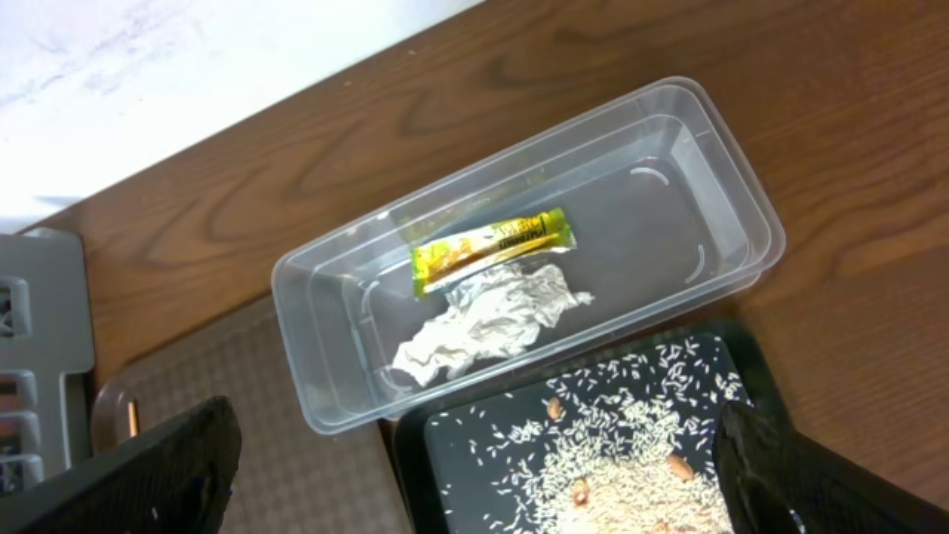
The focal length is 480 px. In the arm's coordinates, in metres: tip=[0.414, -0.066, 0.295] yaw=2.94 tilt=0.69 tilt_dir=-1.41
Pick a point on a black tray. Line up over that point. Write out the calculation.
Black tray: pixel (412, 457)
Going straight down, the gripper lands at: (577, 387)
Error right in the image ≈ -0.135 m
Error up in the image ≈ -0.059 m
Image right, in the arm's axes = (cos(yaw), sin(yaw)) = (cos(2.94), sin(2.94)) = (-0.980, 0.200)
Image up, in the arm's axes = (-sin(yaw), cos(yaw)) = (-0.200, -0.980)
Move = error right × image right + error up × image up = -0.135 × (-0.980, 0.200) + (-0.059) × (-0.200, -0.980) = (0.144, 0.031) m
Target = tip + move = (0.414, -0.066) + (0.144, 0.031) = (0.558, -0.035) m
Distance to move = √(0.144² + 0.031²) = 0.147 m
Lined up already (within 0.02 m)? 0.147 ≥ 0.02, so no
